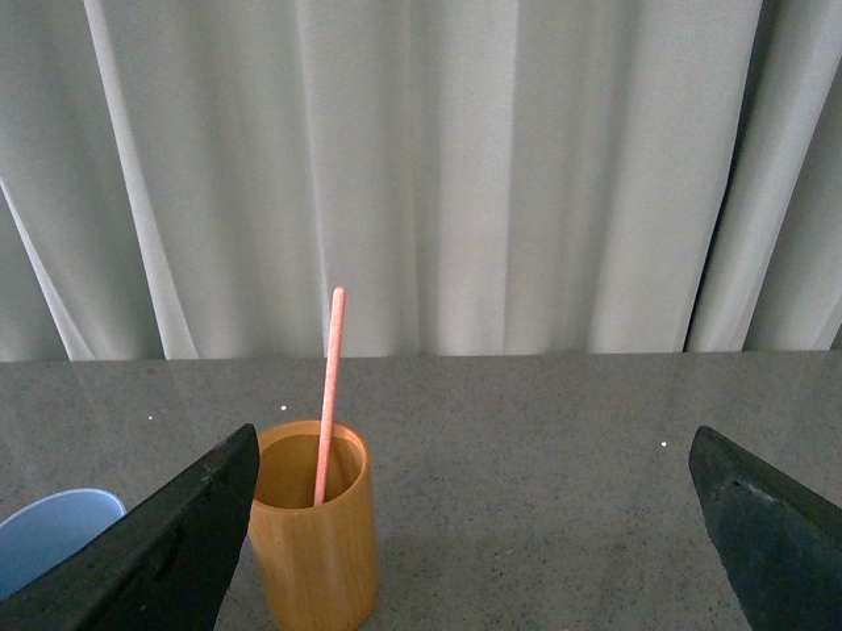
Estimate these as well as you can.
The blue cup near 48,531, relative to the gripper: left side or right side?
left

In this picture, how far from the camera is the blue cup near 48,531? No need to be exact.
approximately 32 centimeters

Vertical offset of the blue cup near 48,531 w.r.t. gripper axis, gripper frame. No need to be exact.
21 centimeters down

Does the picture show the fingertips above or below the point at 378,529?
above

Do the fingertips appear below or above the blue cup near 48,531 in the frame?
above

